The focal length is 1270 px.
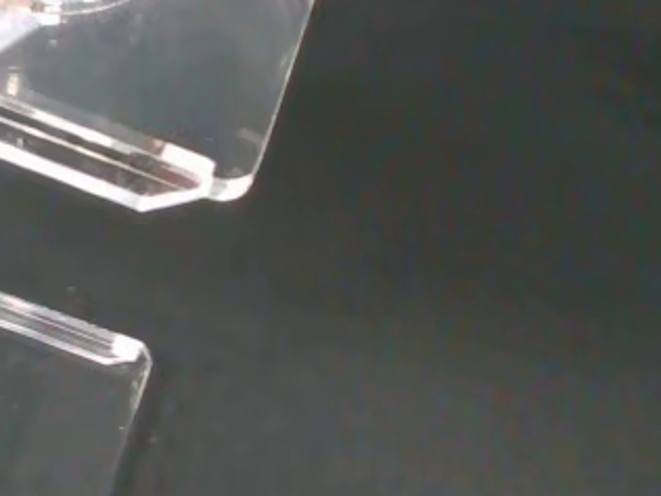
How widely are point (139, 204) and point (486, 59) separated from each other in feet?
1.037

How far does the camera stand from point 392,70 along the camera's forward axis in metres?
0.443

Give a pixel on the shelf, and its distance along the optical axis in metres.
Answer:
(137, 103), 0.160 metres

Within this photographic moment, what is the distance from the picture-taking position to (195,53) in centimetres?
16.7

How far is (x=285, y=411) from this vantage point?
14.02 inches

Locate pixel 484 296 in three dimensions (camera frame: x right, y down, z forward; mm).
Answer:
(47, 15, 401)

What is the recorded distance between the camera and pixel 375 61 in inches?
17.45

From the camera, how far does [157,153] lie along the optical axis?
158 mm

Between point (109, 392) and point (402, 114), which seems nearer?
point (109, 392)

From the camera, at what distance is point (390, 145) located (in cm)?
42.3

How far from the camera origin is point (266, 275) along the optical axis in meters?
0.380

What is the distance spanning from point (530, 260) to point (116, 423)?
0.150 metres

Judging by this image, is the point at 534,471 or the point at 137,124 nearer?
the point at 137,124

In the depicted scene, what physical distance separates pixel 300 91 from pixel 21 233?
0.112m

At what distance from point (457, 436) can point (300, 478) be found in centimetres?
5.1

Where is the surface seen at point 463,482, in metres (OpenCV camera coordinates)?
(0.037, 0.066, 0.362)

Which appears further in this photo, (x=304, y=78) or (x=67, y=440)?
(x=304, y=78)

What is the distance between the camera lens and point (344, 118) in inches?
16.69
